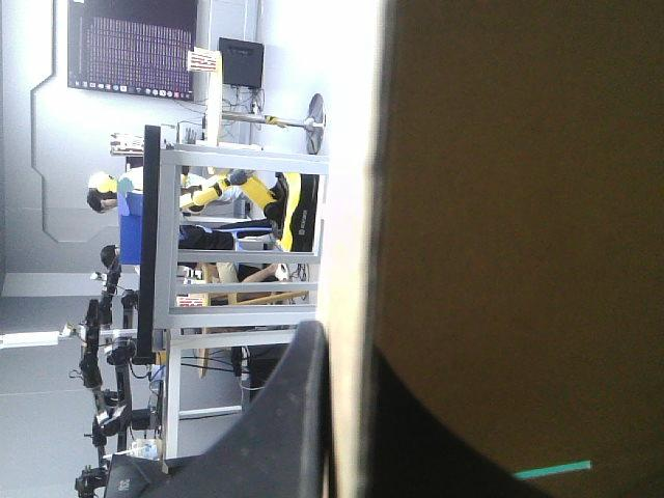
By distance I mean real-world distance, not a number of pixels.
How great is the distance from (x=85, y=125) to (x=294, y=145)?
2.99m

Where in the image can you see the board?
(520, 206)

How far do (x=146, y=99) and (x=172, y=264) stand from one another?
5.14 metres

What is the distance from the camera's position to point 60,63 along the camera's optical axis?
6.13 metres

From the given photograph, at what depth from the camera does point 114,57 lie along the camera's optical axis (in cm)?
630.7

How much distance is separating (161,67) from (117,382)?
17.008 ft

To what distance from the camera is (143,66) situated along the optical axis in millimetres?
6408

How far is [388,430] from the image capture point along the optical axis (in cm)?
7.3

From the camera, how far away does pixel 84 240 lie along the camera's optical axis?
6283 mm

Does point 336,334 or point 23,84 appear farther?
point 23,84

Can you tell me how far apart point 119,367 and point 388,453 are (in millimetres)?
2310

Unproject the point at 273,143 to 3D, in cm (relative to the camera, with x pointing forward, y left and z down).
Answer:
(543.9, 57.7, -84.7)

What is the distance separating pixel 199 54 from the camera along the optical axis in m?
3.66

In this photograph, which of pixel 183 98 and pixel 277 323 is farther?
pixel 183 98

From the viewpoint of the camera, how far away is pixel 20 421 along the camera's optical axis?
11.292 ft

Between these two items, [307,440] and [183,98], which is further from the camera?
[183,98]

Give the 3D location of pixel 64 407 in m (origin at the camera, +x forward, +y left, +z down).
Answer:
(3.642, 1.846, 1.294)

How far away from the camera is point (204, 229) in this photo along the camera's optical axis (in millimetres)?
4122
